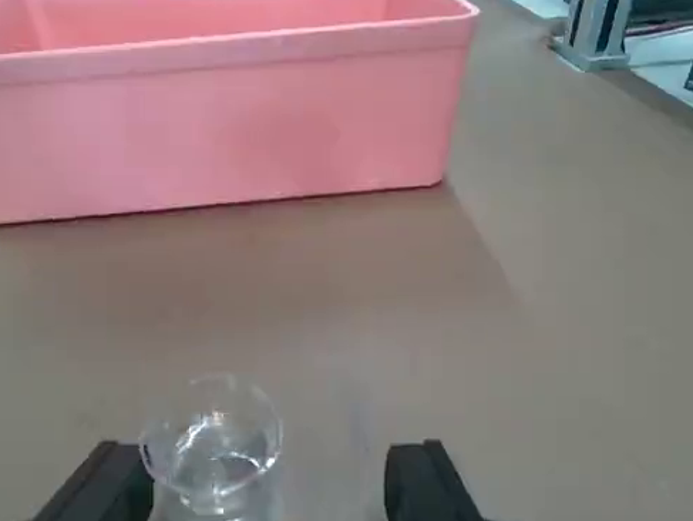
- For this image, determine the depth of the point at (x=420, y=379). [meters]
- 0.228 m.
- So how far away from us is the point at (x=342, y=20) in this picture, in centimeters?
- 50.1 cm.
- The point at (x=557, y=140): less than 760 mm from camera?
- Yes.
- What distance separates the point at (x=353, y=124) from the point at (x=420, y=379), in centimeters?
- 15.8 cm.
